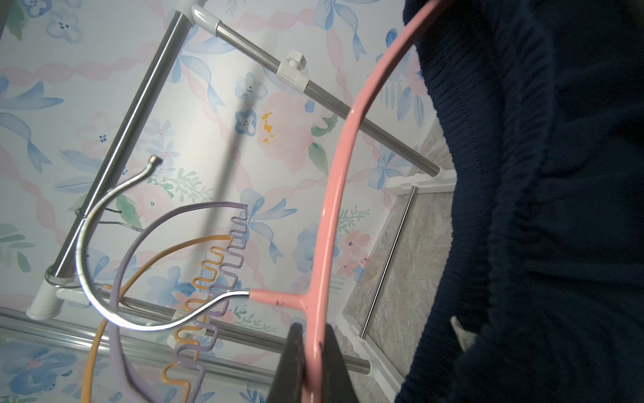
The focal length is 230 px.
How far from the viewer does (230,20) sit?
51.9cm

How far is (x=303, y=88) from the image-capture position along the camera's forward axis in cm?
37.0

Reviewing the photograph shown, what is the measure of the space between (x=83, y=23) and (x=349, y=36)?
58.4 centimetres

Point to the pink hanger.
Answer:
(334, 194)

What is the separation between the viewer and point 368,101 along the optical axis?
101mm

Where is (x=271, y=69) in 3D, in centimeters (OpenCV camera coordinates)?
(-7.4, -20.6, 36.4)

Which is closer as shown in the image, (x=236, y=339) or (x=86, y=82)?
(x=236, y=339)

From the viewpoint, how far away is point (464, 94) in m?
0.11

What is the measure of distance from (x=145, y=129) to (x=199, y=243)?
0.28 meters

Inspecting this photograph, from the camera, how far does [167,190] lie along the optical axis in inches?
21.80

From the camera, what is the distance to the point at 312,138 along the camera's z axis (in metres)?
0.61

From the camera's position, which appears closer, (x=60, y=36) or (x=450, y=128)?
(x=450, y=128)

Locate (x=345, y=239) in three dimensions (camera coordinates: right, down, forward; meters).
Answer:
(0.083, 0.097, 0.673)

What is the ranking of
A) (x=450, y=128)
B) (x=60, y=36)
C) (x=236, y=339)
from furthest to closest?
(x=60, y=36), (x=236, y=339), (x=450, y=128)

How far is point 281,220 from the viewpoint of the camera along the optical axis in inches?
24.57

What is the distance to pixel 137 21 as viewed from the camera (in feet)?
1.60

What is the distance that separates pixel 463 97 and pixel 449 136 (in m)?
0.02

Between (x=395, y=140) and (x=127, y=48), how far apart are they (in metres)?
0.60
